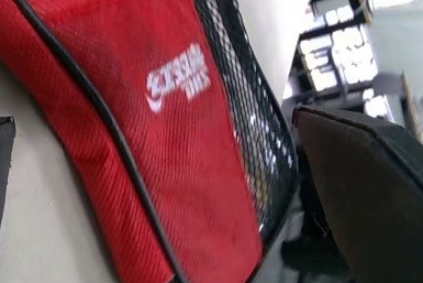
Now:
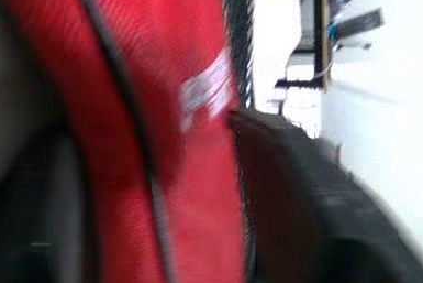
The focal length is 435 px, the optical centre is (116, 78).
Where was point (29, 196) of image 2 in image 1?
on the gripper
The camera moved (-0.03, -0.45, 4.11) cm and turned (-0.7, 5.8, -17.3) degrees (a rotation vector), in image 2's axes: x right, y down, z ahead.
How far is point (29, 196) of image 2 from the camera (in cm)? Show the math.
Same point in image 1: it moves with the camera, so can't triangulate
Depth ≈ 7.8 cm
